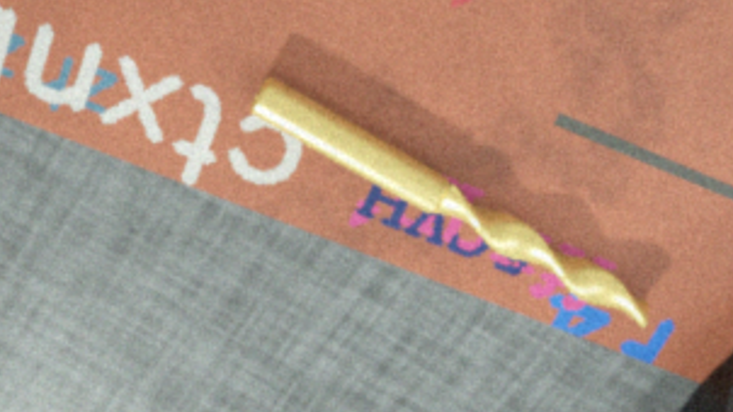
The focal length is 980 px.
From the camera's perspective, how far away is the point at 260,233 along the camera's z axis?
0.235 meters

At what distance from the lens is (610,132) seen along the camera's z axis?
0.221 meters

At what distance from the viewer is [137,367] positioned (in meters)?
0.252

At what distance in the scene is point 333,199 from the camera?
0.755 feet

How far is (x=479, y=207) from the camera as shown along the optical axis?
230mm

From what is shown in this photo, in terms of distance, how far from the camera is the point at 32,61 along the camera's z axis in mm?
218

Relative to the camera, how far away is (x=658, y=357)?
0.246m
